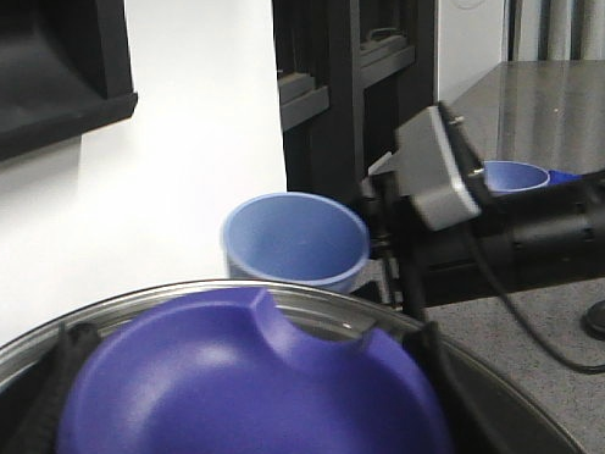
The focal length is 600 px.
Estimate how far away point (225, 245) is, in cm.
35.9
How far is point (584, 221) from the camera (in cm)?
32.1
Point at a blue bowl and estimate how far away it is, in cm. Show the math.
Position in the image: (209, 409)
Endpoints: (67, 402), (437, 402)
Size in the image = 437 − 67 = 370 px
Physical size ≈ 5.2 cm
Depth = focal length × physical size / size in the image = 600 × 5.2 / 370 = 8.4 cm
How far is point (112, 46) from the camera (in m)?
0.504
